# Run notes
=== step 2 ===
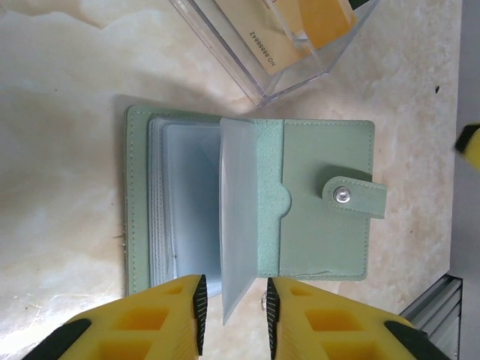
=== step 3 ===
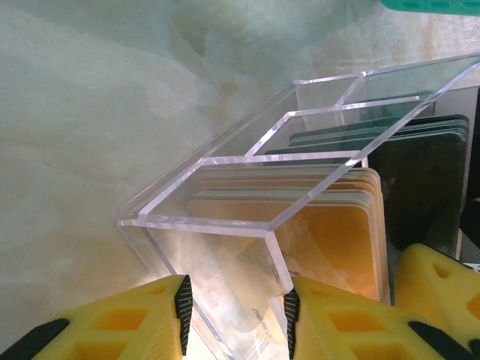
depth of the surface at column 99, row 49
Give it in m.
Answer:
0.075
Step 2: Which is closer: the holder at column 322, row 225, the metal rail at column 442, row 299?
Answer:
holder
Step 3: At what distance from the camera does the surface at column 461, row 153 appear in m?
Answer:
0.074
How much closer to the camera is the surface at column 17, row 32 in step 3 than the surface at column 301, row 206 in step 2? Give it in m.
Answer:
0.119
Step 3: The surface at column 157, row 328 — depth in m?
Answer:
0.060
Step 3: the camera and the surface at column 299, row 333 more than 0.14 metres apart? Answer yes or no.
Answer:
no
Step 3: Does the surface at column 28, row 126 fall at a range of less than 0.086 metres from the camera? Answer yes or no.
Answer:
yes
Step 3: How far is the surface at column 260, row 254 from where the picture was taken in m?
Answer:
0.076
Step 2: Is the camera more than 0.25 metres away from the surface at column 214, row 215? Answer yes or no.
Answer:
no
